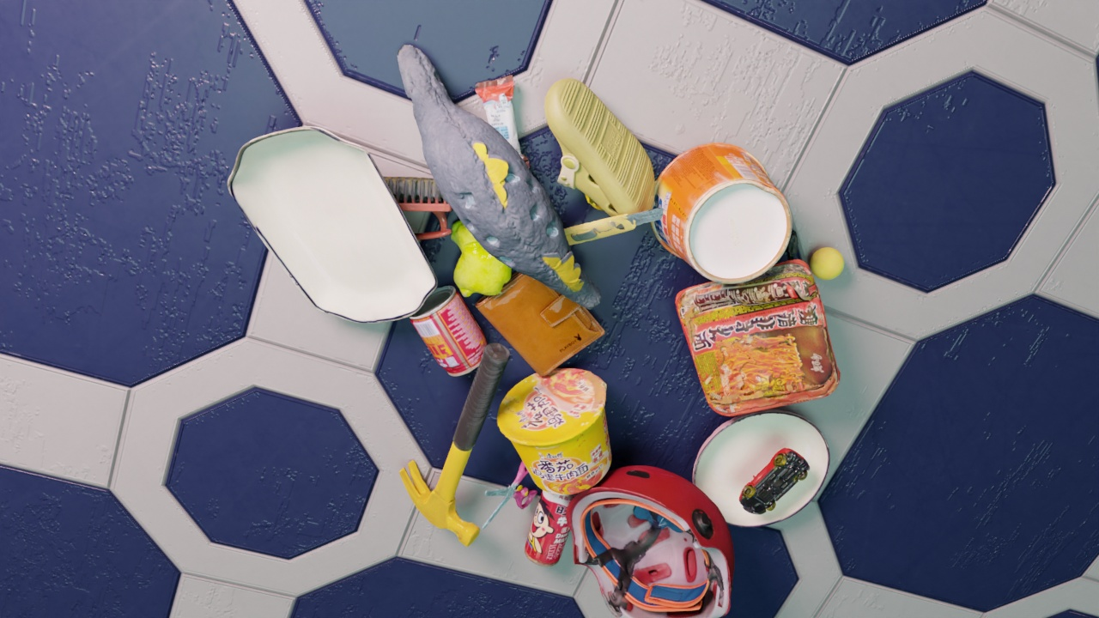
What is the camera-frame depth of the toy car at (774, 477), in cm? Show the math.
Opposite edges: (745, 510), (801, 455)
True size across the line of sight ≈ 10.5 cm
Size in the image = sqrt((801 - 745)^2 + (510 - 455)^2) = 78 px
Focal length ≈ 790 px
Distance from the camera = focal length * true size / size in the image = 790 * 10.5 / 78 = 106.3 cm
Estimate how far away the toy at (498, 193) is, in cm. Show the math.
Opposite edges: (403, 45), (588, 308)
True size across the line of sight ≈ 34.2 cm
Size in the image = sqrt((588 - 403)^2 + (308 - 45)^2) = 322 px
Distance from the camera = focal length * true size / size in the image = 790 * 34.2 / 322 = 83.9 cm
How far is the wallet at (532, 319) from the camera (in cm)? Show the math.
Opposite edges: (508, 283), (574, 355)
True size across the line of sight ≈ 12.2 cm
Size in the image = sqrt((574 - 508)^2 + (355 - 283)^2) = 98 px
Distance from the camera = focal length * true size / size in the image = 790 * 12.2 / 98 = 98.3 cm
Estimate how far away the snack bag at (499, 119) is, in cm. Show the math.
Opposite edges: (510, 75), (525, 164)
True size across the line of sight ≈ 10.0 cm
Size in the image = sqrt((525 - 510)^2 + (164 - 75)^2) = 90 px
Distance from the camera = focal length * true size / size in the image = 790 * 10.0 / 90 = 87.8 cm
